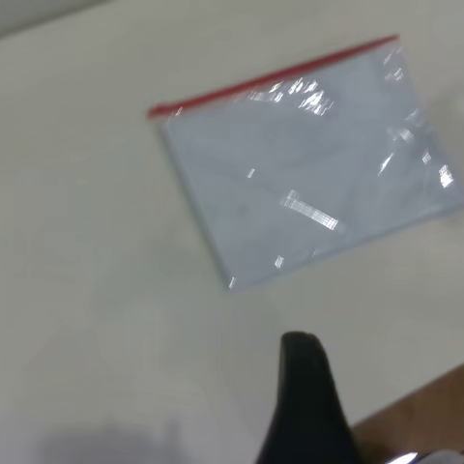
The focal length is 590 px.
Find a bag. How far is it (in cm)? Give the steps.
Pixel: (315, 163)
Endpoints: (187, 201), (423, 113)
Size in the image = sqrt((423 - 187)**2 + (201 - 113)**2) = 252 px
Real size ~ 24.8 cm
Distance = focal length * real size / size in the image = 590 * 24.8 / 252 = 58.1 cm
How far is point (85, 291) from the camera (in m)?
0.51
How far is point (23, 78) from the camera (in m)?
0.55
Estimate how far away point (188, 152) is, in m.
0.54
